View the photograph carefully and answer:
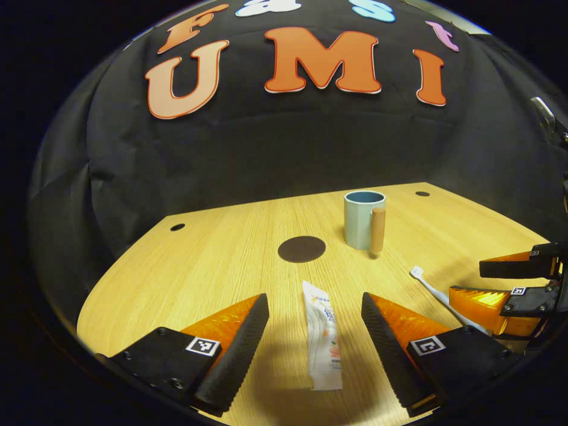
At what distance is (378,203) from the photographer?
261 mm

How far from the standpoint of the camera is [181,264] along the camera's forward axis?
325mm

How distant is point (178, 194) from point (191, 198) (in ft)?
0.17

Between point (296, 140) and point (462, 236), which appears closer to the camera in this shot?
point (462, 236)

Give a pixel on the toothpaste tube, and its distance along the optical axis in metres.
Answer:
(323, 335), 0.158 metres

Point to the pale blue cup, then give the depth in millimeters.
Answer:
(363, 219), 280 millimeters

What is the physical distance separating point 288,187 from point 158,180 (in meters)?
0.47

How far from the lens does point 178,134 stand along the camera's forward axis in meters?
0.50

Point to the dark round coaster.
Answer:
(302, 249)

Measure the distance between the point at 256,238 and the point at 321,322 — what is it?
0.812 feet

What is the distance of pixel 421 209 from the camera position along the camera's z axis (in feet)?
1.31

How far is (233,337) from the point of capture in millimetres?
84

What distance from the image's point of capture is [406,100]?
45.8cm

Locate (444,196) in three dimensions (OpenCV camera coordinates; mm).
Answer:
(508, -64, 456)

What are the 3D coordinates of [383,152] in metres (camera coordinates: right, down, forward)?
(0.329, -0.238, 0.556)

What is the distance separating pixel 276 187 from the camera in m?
0.61

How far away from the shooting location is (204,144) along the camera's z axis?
52.5cm

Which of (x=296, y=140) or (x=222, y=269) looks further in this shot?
(x=296, y=140)

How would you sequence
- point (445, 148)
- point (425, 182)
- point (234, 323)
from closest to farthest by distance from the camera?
point (234, 323) → point (445, 148) → point (425, 182)

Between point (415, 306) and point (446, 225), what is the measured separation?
0.27 m
